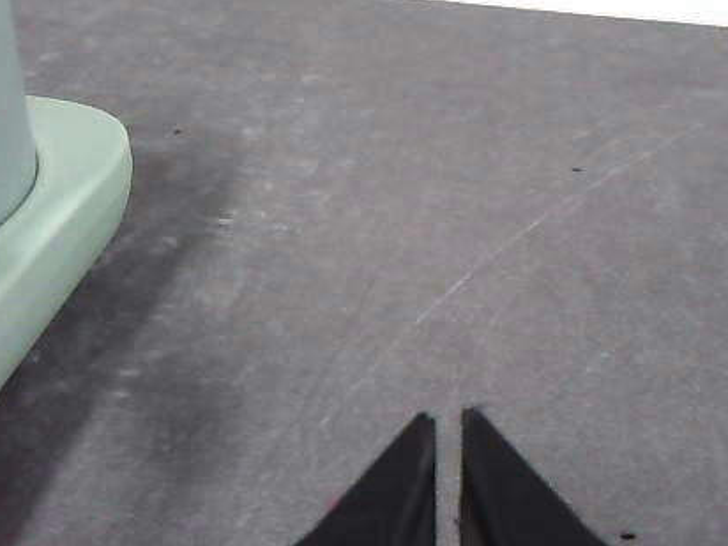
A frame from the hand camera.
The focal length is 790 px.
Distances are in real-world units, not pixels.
Q: distance between the spot at column 179, row 520 and the spot at column 513, row 66?
=> 41.7 centimeters or so.
Give me the depth of the spot at column 559, row 515.
=> 8.7 centimeters.
What distance is there between the spot at column 331, row 133 and the spot at column 591, row 453?
=> Around 25.7 centimeters.
Along the viewing direction, how far away is the spot at column 591, row 453?
=> Estimated at 27.1 centimeters.
What depth does the camera see the spot at column 15, row 504 at?
=> The camera is 25.2 centimeters from the spot at column 15, row 504.
How far away from the viewer does the spot at column 331, row 133 sit?
=> Its depth is about 46.1 centimeters.
In this picture, how far from the camera is the spot at column 179, row 520?
=> The depth is 24.8 centimeters.
Under 130 centimeters from the camera, the spot at column 513, row 66? True or false?
=> True
